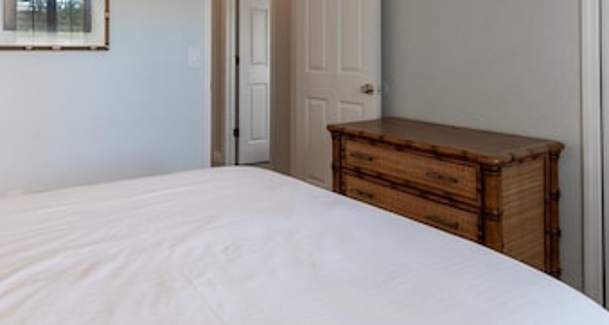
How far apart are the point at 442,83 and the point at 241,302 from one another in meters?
2.42

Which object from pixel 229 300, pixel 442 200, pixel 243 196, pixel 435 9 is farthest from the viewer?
pixel 435 9

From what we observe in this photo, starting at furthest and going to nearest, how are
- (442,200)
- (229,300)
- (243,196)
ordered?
(442,200), (243,196), (229,300)

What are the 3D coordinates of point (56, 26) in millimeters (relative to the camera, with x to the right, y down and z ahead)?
(-1406, -772, 2776)

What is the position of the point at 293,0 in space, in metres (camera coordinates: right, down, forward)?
(-0.10, -1.22, 3.92)

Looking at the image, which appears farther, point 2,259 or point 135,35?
point 135,35

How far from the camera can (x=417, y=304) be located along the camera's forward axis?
3.07ft

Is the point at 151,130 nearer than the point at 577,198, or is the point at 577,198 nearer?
the point at 577,198

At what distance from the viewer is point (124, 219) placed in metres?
1.37

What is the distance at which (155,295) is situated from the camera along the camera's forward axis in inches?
36.8

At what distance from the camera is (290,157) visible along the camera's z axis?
4162 millimetres

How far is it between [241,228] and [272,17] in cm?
327

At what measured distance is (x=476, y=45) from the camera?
287 cm

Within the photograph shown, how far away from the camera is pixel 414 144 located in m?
2.57

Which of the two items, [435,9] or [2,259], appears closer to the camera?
[2,259]

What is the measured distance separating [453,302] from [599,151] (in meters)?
1.87

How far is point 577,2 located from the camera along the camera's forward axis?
8.09 ft

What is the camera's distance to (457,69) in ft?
9.77

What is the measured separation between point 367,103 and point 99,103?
165 cm

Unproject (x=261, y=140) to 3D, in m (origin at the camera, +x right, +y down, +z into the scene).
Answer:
(-0.49, -0.24, 5.65)

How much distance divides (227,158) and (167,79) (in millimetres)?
2275

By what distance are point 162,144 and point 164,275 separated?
7.75 ft

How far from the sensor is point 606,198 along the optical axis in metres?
2.49
